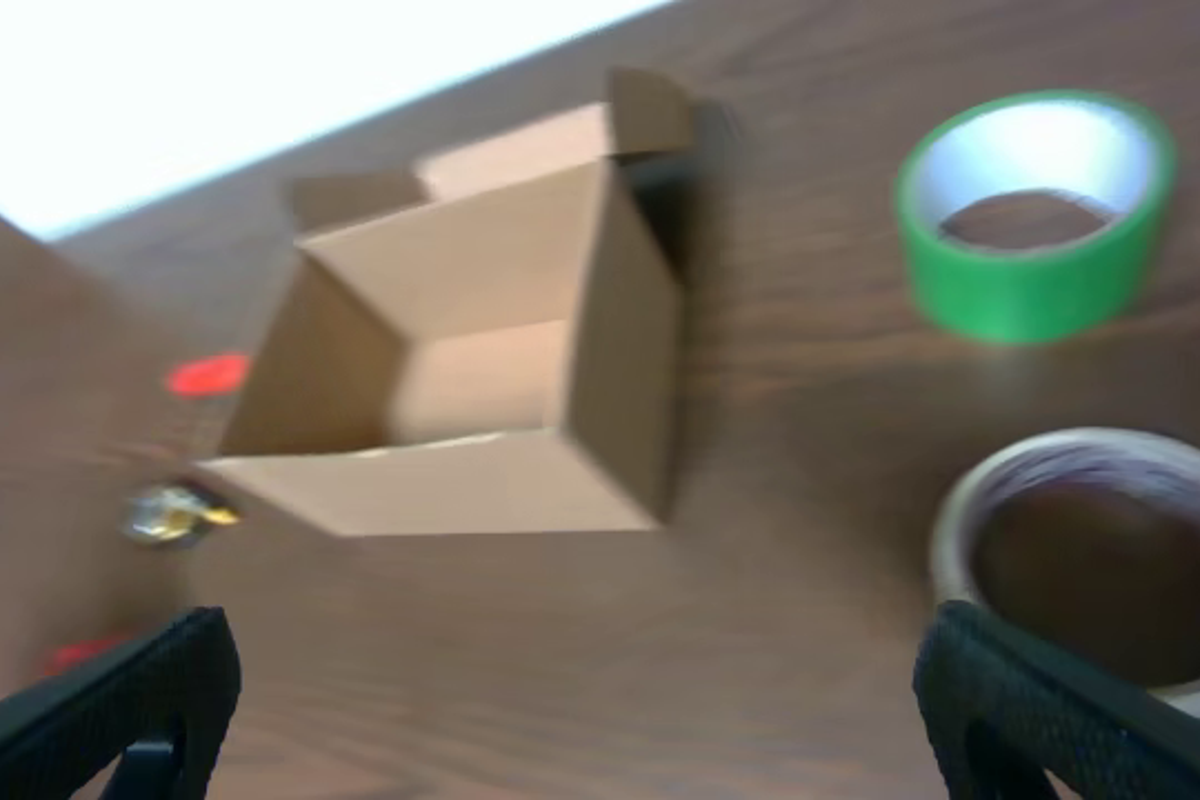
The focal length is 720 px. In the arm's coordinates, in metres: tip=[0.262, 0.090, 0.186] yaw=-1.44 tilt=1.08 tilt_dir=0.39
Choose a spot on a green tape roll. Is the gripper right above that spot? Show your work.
Green tape roll: pixel (1078, 145)
Where the gripper would land: (828, 792)
Error right in the picture ~ 0.147 m
Error up in the picture ~ 0.227 m
Picture right, in the arm's axes = (cos(yaw), sin(yaw)) = (cos(-1.44), sin(-1.44)) = (0.130, -0.991)
Picture up, in the arm's axes = (-sin(yaw), cos(yaw)) = (0.991, 0.130)
Move = error right * picture right + error up * picture up = 0.147 * (0.130, -0.991) + 0.227 * (0.991, 0.130) = (0.244, -0.116) m
Target = tip + move = (0.262, 0.090) + (0.244, -0.116) = (0.506, -0.026) m
Distance to move = sqrt(0.244**2 + (-0.116)**2) = 0.270 m
Lined up (within 0.02 m)? 0.270 >= 0.02, so no
